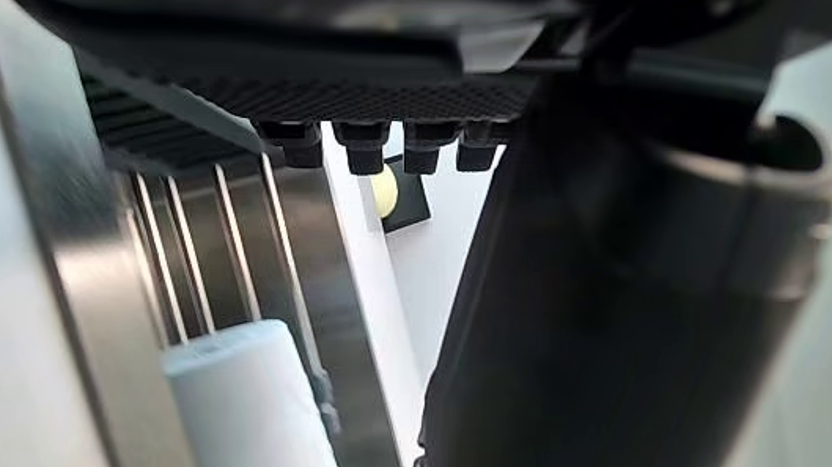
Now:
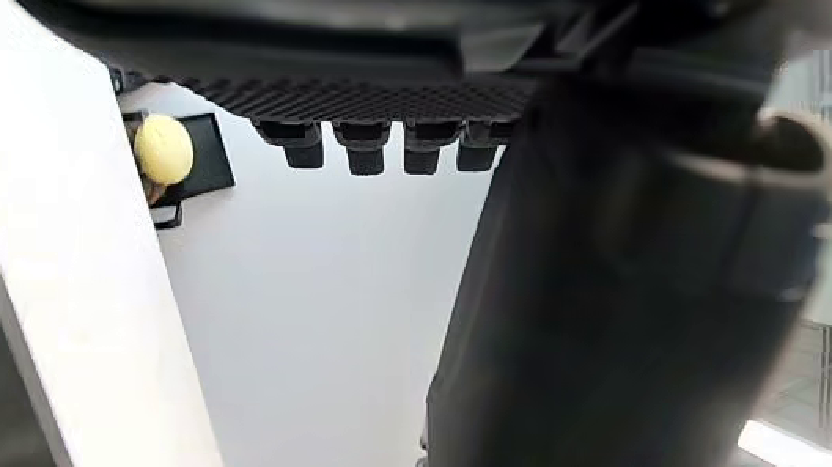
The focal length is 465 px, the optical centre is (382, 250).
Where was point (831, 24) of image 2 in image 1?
on the gripper
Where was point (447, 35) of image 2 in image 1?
on the gripper
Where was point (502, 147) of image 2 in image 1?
on the gripper
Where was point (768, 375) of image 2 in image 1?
on the gripper
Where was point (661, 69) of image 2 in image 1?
on the gripper
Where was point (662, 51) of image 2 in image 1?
on the gripper
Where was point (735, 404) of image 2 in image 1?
on the gripper
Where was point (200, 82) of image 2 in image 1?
on the gripper
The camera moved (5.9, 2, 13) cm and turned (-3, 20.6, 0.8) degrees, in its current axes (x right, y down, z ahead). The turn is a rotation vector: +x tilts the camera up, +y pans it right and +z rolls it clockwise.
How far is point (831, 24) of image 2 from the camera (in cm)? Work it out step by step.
Same point in image 1: it moves with the camera, so can't triangulate
Depth ~ 4.5 cm
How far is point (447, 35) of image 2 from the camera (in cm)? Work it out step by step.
Same point in image 1: it moves with the camera, so can't triangulate
Depth ~ 4.9 cm
